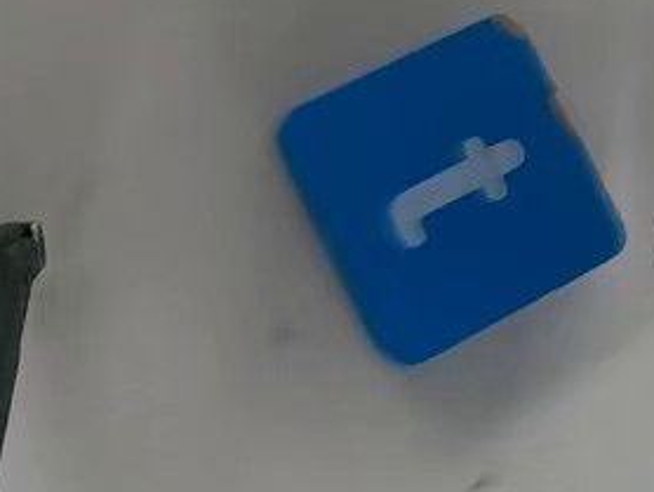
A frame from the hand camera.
Query: The tile at column 450, row 187 — depth? Roughly is fine.
Result: 11cm
Query: If you stretched a string from the point at column 354, row 140 straight to the point at column 264, row 236, how long would it be? Roughly is fine.
Result: 2cm
Query: How far does the point at column 645, row 140 lie from the point of view of this shot? Roughly is fine.
Result: 12cm
Query: How far do you reckon the point at column 151, row 205 is from the tile at column 450, row 187? Roughly is fine.
Result: 4cm
Query: what depth is the point at column 198, row 281 at
Roughly is fine.
Result: 11cm
Query: Can you tell how far the point at column 424, row 300 is from the camera? Roughly is fine.
Result: 10cm
